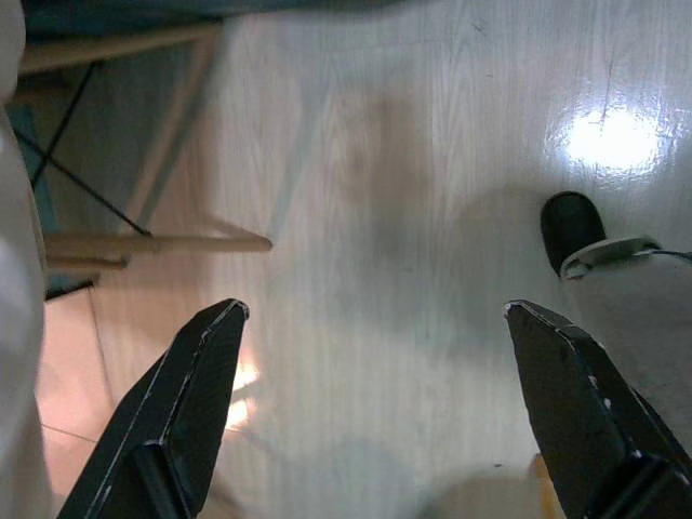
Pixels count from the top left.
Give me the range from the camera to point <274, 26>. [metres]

0.641

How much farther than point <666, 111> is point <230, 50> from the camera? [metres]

0.178

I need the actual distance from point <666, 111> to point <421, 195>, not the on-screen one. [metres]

0.298

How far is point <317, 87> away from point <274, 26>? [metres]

0.110

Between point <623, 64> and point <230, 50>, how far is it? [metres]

0.536

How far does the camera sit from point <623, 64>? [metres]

0.499

